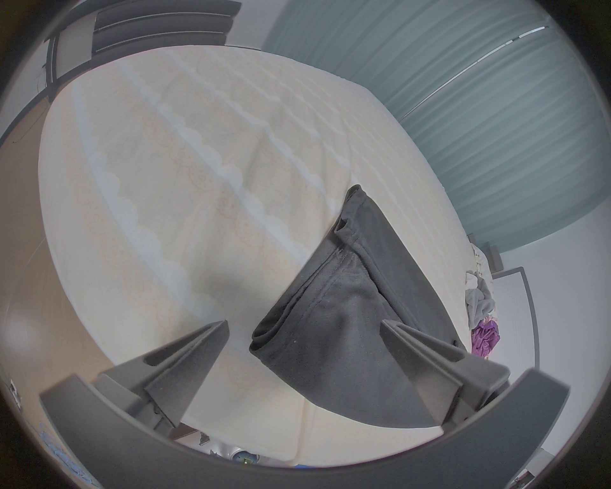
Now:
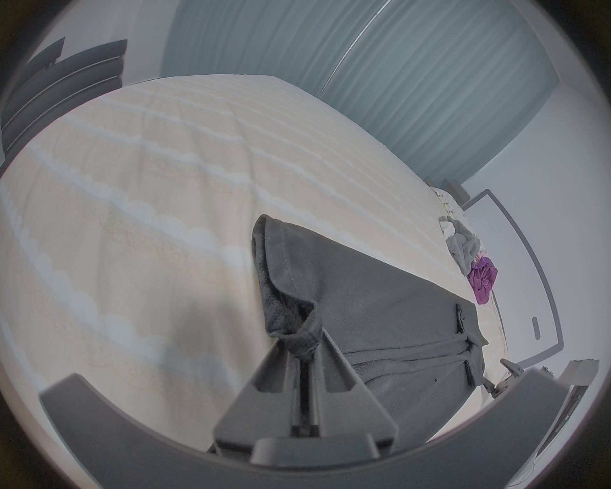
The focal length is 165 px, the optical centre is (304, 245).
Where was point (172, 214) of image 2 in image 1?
[302, 160]
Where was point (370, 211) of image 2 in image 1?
[415, 228]
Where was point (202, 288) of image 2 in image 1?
[312, 210]
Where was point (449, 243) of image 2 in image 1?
[468, 293]
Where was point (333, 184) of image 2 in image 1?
[396, 196]
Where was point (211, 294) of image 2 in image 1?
[316, 216]
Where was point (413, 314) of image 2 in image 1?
[423, 313]
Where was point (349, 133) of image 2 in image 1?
[417, 164]
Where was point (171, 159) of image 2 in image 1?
[302, 126]
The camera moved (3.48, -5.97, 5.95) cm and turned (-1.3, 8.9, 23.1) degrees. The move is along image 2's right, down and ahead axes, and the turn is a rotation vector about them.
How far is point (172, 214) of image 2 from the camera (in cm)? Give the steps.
Same point in image 1: (302, 160)
Lens distortion: too large to triangulate
Depth ≈ 10.3 cm
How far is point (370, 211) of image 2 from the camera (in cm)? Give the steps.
Same point in image 1: (415, 228)
Lens distortion: too large to triangulate
Depth ≈ 26.4 cm
